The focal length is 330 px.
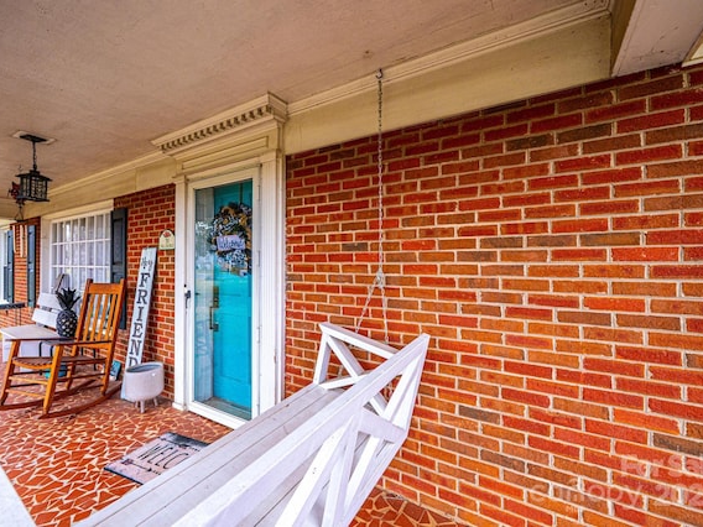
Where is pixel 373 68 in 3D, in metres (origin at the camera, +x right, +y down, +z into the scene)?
(0.13, -1.19, 2.03)

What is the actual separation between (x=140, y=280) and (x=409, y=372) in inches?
129

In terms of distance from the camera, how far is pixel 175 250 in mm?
3345

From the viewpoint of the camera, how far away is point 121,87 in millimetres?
2193

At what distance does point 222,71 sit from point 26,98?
1.49 meters

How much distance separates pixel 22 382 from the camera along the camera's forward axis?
3753 mm

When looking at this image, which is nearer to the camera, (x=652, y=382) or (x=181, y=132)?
(x=652, y=382)

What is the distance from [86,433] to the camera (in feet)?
9.03

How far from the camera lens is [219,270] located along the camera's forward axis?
3050mm

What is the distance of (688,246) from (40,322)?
7.00 metres

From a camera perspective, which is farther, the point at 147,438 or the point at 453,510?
the point at 147,438

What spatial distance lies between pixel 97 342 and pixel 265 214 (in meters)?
2.32

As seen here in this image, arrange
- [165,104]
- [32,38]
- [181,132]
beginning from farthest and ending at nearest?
[181,132]
[165,104]
[32,38]

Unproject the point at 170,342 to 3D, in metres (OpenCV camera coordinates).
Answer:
(-1.85, 0.80, 3.42)

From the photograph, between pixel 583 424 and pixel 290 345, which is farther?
pixel 290 345

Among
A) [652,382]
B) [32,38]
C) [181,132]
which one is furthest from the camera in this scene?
[181,132]

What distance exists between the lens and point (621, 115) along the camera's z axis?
4.89 ft

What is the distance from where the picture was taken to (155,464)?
7.62 ft

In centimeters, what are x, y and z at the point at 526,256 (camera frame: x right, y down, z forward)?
(89, -4, 169)

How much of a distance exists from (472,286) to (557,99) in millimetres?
1011

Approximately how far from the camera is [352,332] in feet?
6.83

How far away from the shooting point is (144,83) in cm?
215

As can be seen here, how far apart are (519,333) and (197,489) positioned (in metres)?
1.55
